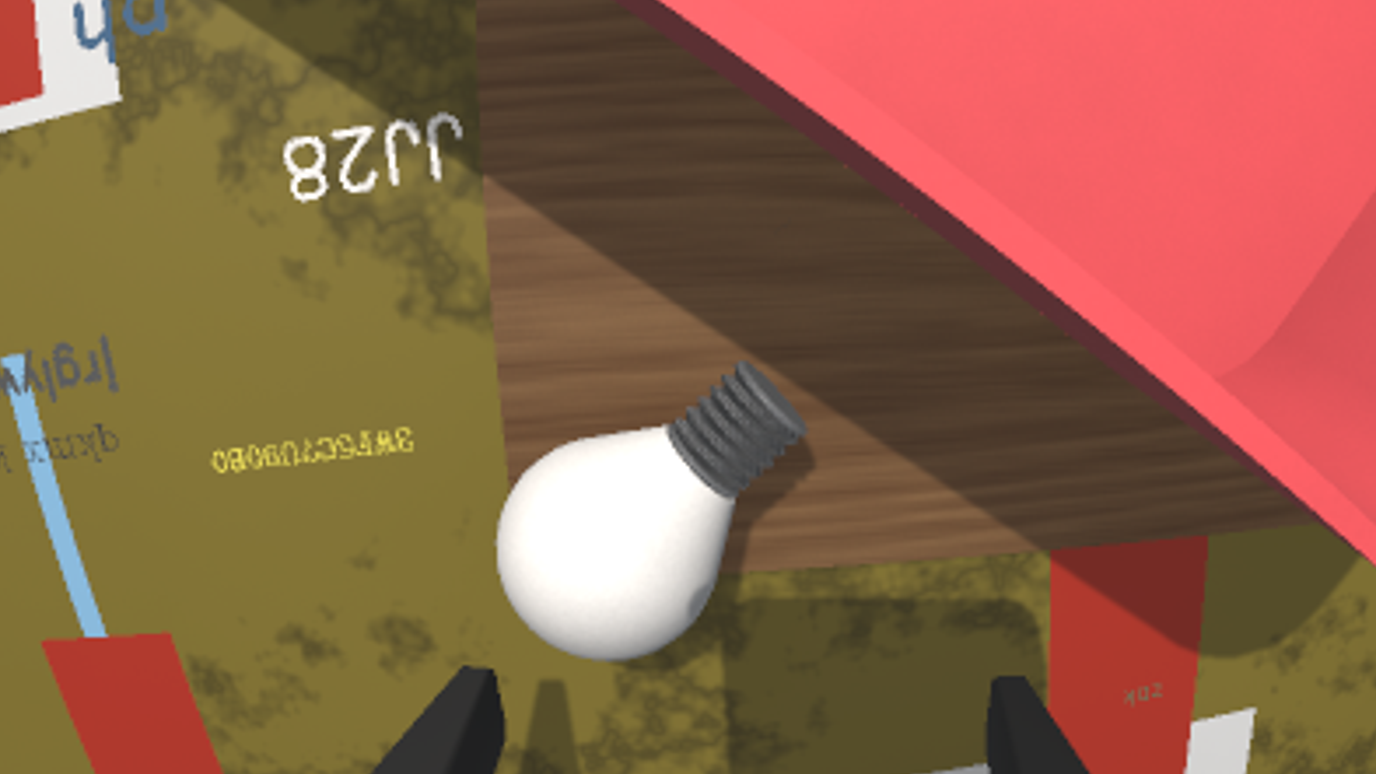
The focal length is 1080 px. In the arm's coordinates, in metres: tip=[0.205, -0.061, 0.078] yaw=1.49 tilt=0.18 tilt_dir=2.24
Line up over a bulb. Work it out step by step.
Bulb: at (638, 520)
Where the gripper would land: (726, 590)
Error right in the image ≈ -0.012 m
Error up in the image ≈ 0.026 m
Image right, in the arm's axes = (cos(yaw), sin(yaw)) = (cos(1.49), sin(1.49)) = (0.081, 0.997)
Image up, in the arm's axes = (-sin(yaw), cos(yaw)) = (-0.997, 0.081)
Move = error right × image right + error up × image up = -0.012 × (0.081, 0.997) + 0.026 × (-0.997, 0.081) = (-0.027, -0.010) m
Goal = tip + move = (0.205, -0.061) + (-0.027, -0.010) = (0.178, -0.071) m
Distance to move = √((-0.027)² + (-0.010)²) = 0.029 m
Lined up already (within 0.02 m)? 0.029 ≥ 0.02, so no
